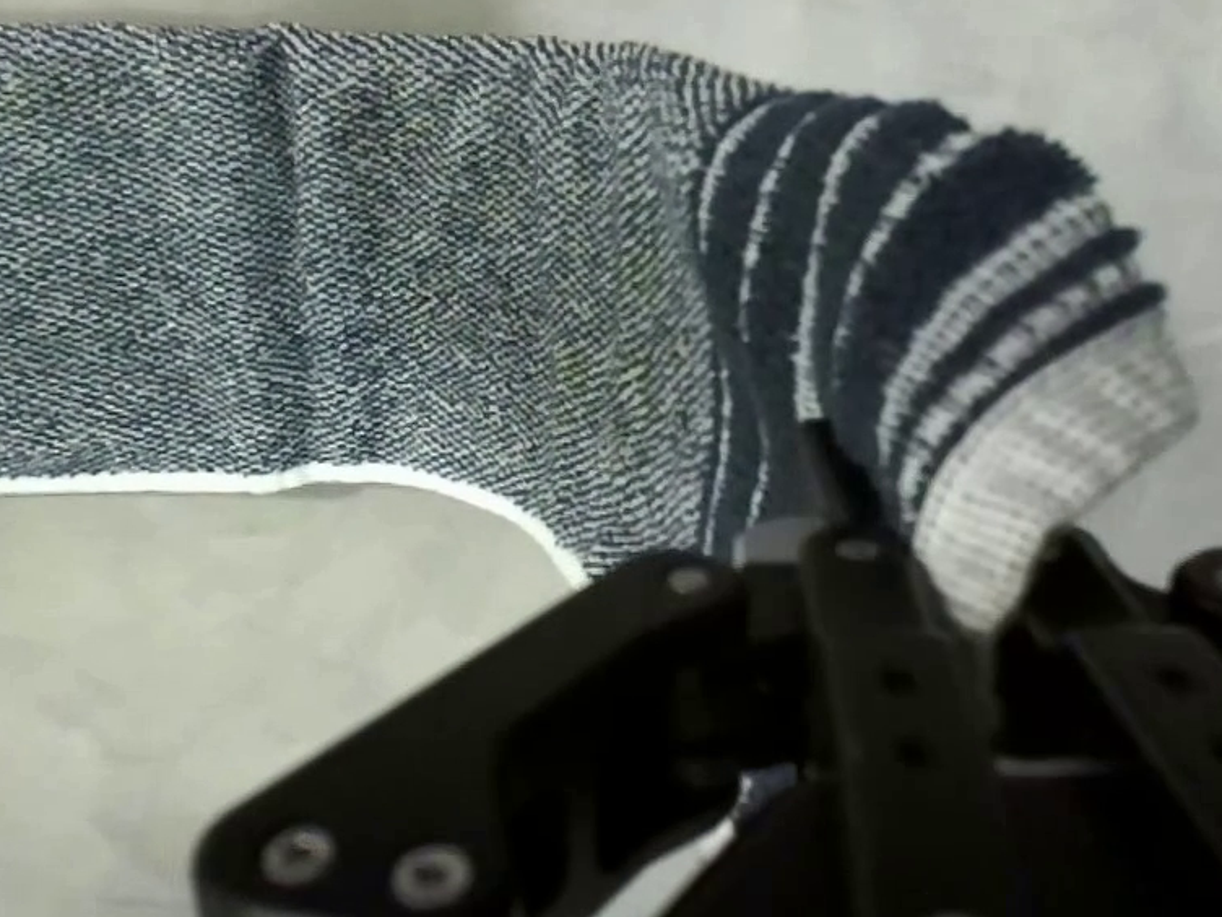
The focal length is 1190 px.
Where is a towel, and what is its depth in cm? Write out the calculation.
Location: (51, 257)
Edge pixels: (388, 481), (426, 38)
Span in pixels = √((426 − 388)² + (481 − 38)²) = 445 px
True span ≈ 15.1 cm
Distance from the camera = focal length × true span ÷ span in pixels = 1190 × 15.1 ÷ 445 = 40.4 cm
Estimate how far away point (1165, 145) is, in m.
0.436
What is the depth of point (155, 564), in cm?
43.1
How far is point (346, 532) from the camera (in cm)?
43.9
